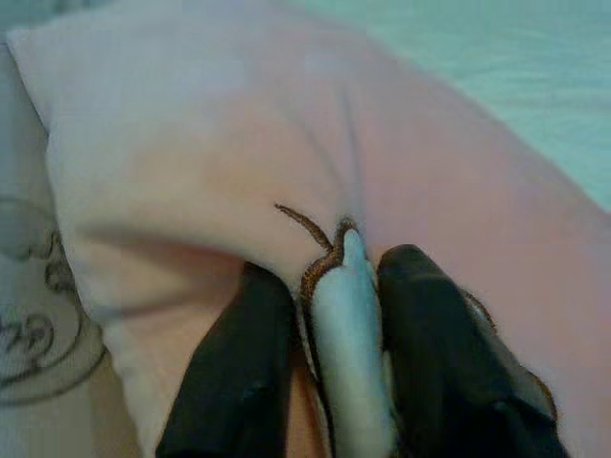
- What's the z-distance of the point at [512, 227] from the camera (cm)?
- about 12.1 centimetres
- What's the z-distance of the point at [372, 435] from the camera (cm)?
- about 6.7 centimetres
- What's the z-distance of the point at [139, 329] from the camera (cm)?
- about 9.8 centimetres
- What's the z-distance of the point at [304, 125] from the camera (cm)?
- about 11.2 centimetres
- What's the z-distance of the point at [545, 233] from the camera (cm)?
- about 11.8 centimetres
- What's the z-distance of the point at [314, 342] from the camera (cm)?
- about 7.4 centimetres
